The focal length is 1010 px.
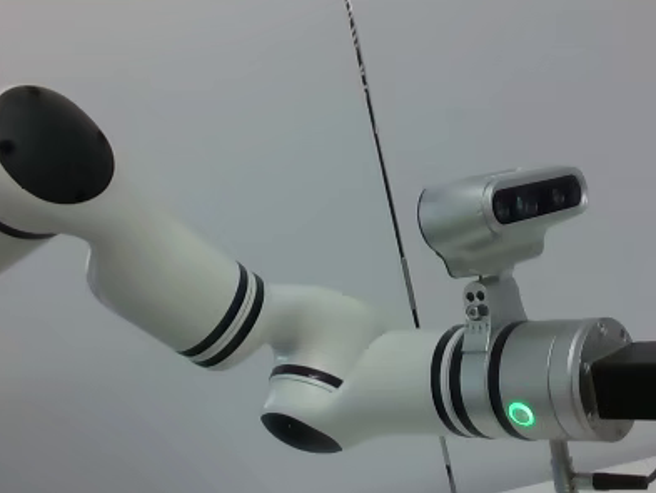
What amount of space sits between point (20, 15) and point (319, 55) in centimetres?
24.7

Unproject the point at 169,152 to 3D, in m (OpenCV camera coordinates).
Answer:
(-0.134, -0.079, 0.860)

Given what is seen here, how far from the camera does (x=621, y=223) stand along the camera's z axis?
0.889 metres

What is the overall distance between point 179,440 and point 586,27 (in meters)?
0.499

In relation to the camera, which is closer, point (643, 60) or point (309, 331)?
point (309, 331)

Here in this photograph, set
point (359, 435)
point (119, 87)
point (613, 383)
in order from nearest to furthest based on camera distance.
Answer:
point (613, 383) → point (359, 435) → point (119, 87)

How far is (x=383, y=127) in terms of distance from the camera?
0.872 metres

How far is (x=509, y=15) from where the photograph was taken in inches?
34.36

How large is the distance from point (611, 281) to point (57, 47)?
515 mm

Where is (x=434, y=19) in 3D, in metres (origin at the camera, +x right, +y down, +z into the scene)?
(0.092, -0.194, 0.870)

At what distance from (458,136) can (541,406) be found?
0.409m

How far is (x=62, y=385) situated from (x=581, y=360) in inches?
19.91

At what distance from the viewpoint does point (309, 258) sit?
0.873m

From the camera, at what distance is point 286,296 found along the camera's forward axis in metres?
0.601

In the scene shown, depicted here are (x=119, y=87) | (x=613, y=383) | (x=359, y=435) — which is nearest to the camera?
(x=613, y=383)

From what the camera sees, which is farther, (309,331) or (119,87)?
(119,87)

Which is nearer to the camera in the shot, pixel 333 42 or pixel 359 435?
pixel 359 435

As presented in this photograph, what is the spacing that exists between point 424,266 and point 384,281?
0.038m

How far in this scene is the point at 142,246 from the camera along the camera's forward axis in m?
0.530

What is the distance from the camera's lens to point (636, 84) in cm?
88.3

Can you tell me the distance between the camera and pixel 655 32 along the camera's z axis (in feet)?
2.890

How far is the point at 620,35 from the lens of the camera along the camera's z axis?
0.879 m

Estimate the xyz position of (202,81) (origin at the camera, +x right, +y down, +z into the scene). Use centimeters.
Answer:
(-10.5, -13.9, 86.0)
